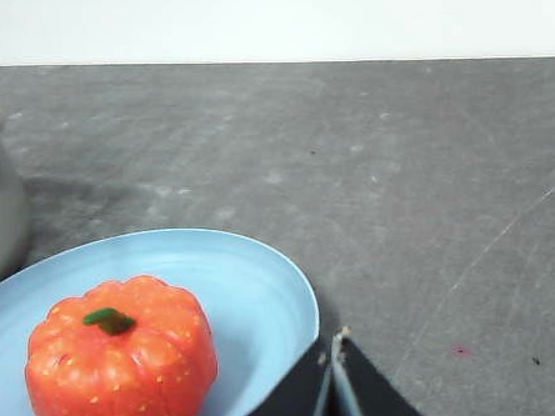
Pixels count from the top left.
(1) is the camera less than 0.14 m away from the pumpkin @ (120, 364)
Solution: No.
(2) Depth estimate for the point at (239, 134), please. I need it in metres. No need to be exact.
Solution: ~0.57 m.
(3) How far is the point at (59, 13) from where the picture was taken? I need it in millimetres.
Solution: ~824 mm.
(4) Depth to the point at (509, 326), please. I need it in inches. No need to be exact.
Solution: ~11 in.
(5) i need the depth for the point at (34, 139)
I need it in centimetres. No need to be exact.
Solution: ~61 cm.
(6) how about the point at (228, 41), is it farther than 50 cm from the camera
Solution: Yes.
